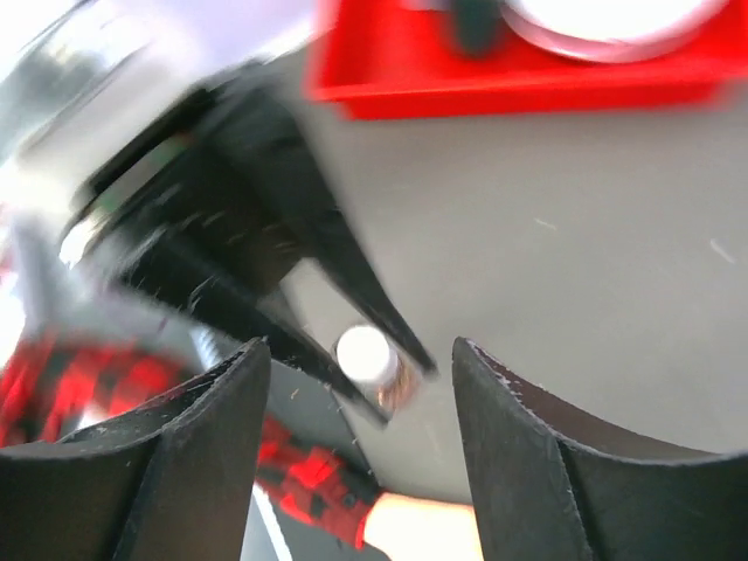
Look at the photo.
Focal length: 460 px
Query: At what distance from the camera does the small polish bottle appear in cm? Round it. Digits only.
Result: 17
